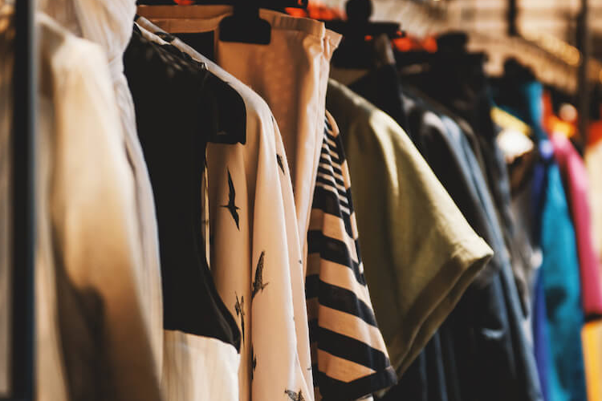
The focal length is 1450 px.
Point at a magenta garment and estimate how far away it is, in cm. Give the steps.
Pixel: (581, 226)
Opposite edges: (559, 132), (598, 319)
Size in pixels = √((598 - 559)² + (319 - 132)²) = 191 px
Real size ≈ 25.9 cm
Depth = focal length × real size / size in pixels = 1450 × 25.9 / 191 = 196.6 cm
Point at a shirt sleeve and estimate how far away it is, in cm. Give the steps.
Pixel: (404, 228)
Opposite edges: (343, 87), (430, 335)
Size in pixels = √((430 - 343)² + (335 - 87)²) = 263 px
Real size ≈ 26.7 cm
Depth = focal length × real size / size in pixels = 1450 × 26.7 / 263 = 147.2 cm
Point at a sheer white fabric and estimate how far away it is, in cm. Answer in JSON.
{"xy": [111, 30], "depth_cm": 112.2}
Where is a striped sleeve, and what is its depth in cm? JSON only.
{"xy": [343, 327], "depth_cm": 136.3}
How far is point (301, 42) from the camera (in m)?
1.374
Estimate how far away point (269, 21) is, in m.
1.382
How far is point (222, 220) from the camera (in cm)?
126.4
